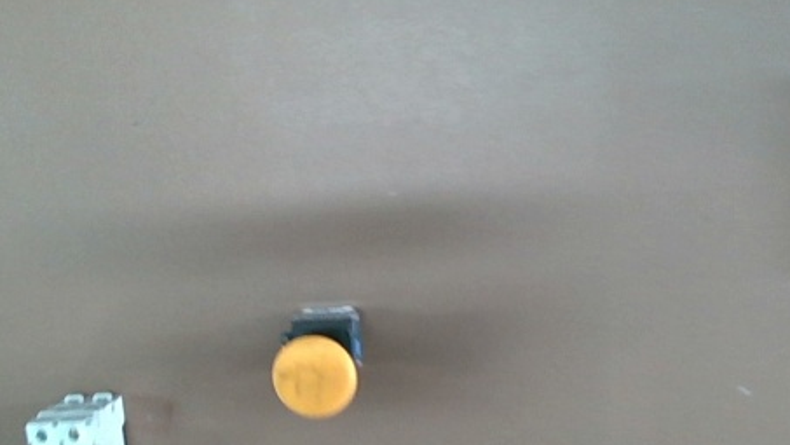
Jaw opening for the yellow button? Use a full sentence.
The estimated width of the yellow button is 0.039 m.
